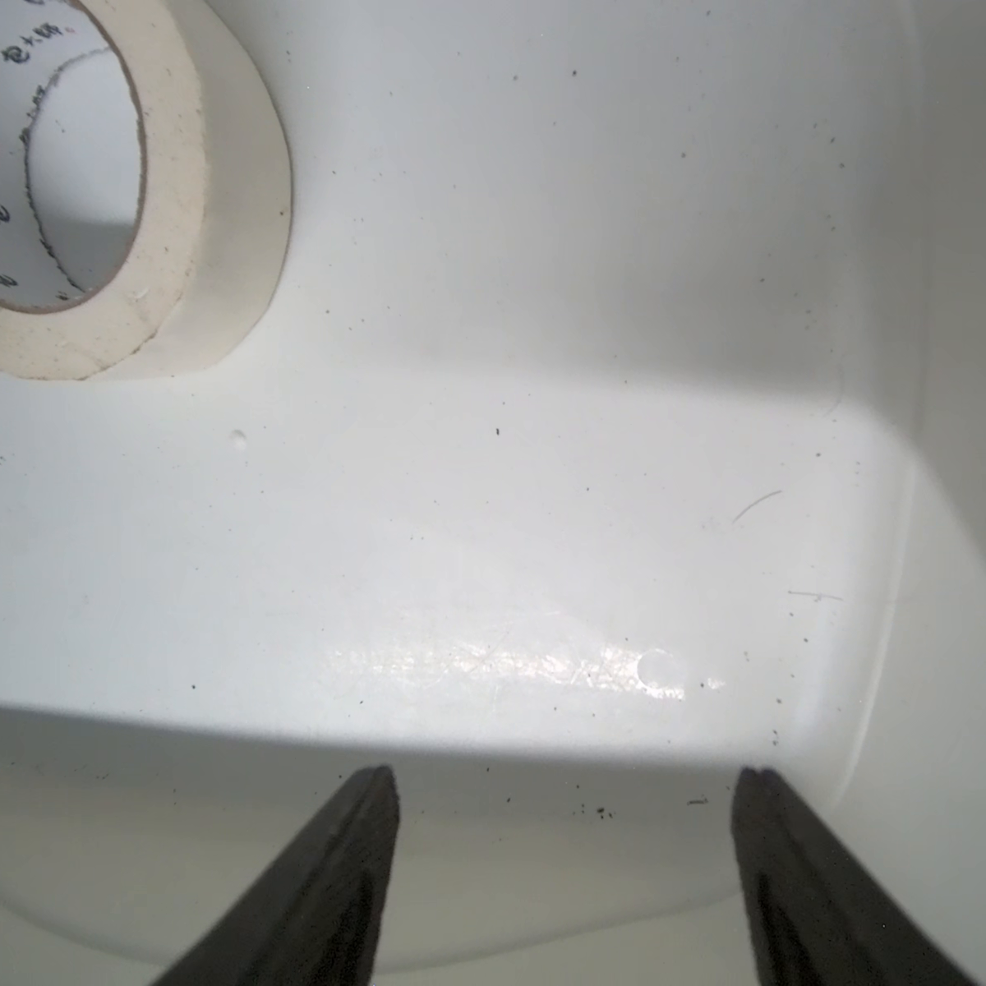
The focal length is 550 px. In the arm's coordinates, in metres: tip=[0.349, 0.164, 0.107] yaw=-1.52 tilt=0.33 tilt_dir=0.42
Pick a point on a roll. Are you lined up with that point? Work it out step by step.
Roll: at (60, 145)
Where the gripper would land: (610, 598)
Offset right in the picture ≈ -0.186 m
Offset up in the picture ≈ 0.140 m
Picture right, in the arm's axes = (cos(yaw), sin(yaw)) = (cos(-1.52), sin(-1.52)) = (0.051, -0.999)
Picture up, in the arm's axes = (-sin(yaw), cos(yaw)) = (0.999, 0.051)
Move = offset right * picture right + offset up * picture up = -0.186 * (0.051, -0.999) + 0.140 * (0.999, 0.051) = (0.130, 0.193) m
Target = tip + move = (0.349, 0.164) + (0.130, 0.193) = (0.479, 0.357) m
Distance to move = sqrt(0.130^2 + 0.193^2) = 0.233 m
Lined up (within 0.02 m)? 0.233 >= 0.02, so no
